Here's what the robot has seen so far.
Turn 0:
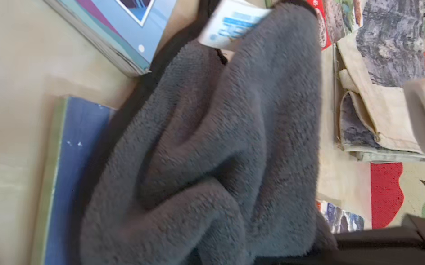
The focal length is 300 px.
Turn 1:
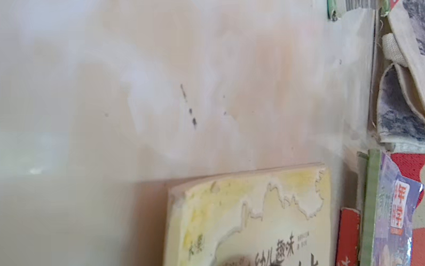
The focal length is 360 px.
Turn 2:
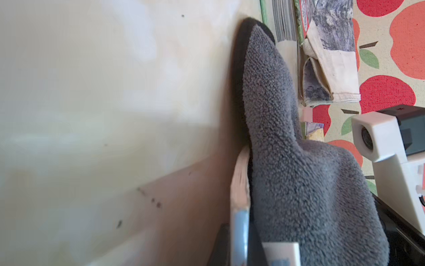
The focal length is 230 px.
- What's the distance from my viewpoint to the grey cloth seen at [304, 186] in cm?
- approximately 10.1 centimeters
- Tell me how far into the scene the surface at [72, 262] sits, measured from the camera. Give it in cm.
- approximately 6.3 centimeters
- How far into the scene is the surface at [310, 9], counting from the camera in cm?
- approximately 26.2 centimeters
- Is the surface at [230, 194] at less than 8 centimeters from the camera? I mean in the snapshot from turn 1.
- no
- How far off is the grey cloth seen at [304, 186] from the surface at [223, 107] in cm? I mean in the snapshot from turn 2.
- approximately 5.9 centimeters
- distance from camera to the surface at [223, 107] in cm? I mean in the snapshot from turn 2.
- approximately 13.2 centimeters
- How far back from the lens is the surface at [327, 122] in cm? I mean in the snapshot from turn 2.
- approximately 63.7 centimeters
